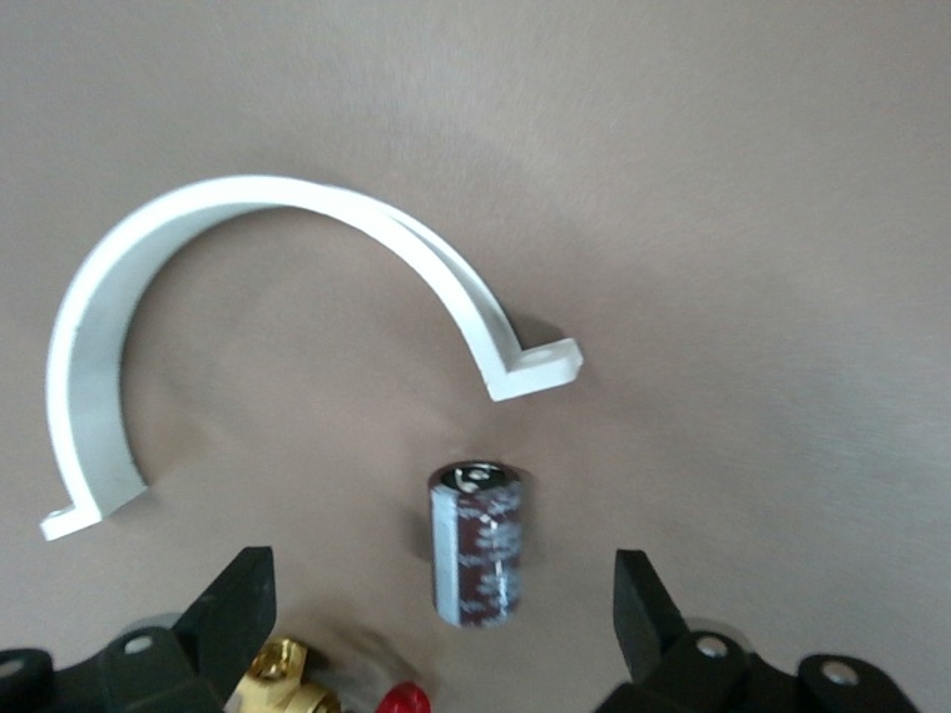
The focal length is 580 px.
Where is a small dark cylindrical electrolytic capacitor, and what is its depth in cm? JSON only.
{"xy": [477, 544], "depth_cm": 17.9}
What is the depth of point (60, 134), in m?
0.197
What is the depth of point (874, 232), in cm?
16.7
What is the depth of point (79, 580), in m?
0.241
